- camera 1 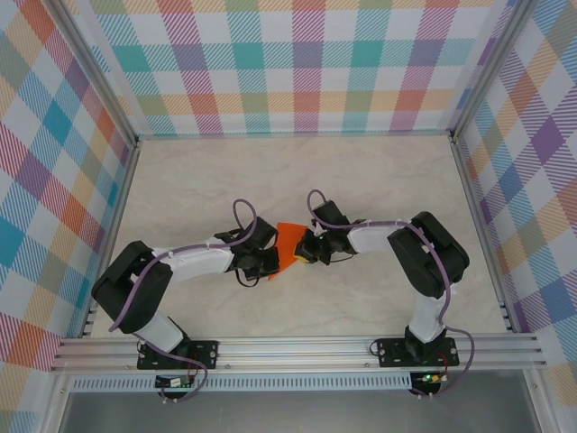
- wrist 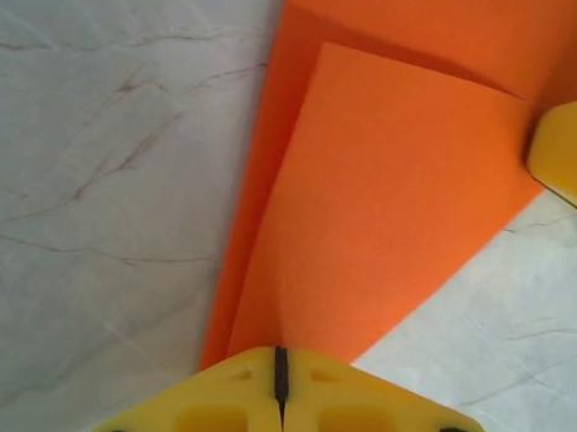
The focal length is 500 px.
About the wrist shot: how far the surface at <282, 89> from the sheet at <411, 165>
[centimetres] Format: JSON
{"value_cm": 3.2}

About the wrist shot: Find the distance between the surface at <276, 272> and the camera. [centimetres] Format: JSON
{"value_cm": 9.5}

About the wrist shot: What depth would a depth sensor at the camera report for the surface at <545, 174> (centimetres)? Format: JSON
{"value_cm": 10.6}

